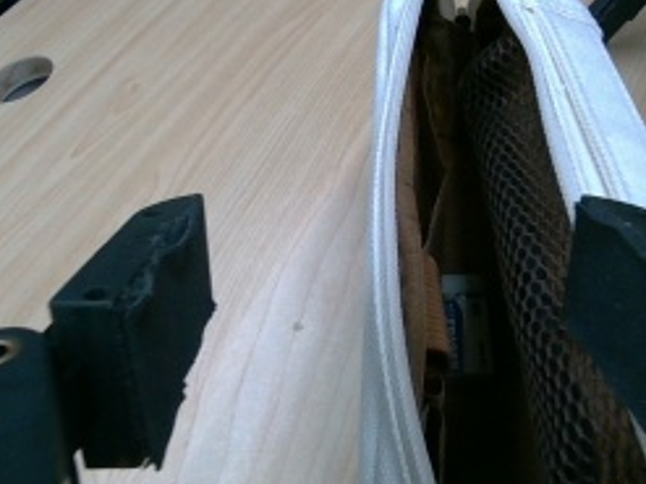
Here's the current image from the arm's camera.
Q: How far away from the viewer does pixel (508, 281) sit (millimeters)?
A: The camera is separated from pixel (508, 281) by 158 millimeters.
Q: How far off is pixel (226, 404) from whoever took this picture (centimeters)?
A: Measured from the camera, pixel (226, 404) is 22.3 centimeters away.
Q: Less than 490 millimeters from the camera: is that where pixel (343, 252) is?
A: yes
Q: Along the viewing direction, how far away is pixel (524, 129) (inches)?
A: In this image, the depth of pixel (524, 129) is roughly 7.0 inches.
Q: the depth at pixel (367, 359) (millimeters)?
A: The range from the camera to pixel (367, 359) is 110 millimeters.
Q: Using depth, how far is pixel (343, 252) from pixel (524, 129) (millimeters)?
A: The Euclidean distance from pixel (343, 252) to pixel (524, 129) measures 103 millimeters.
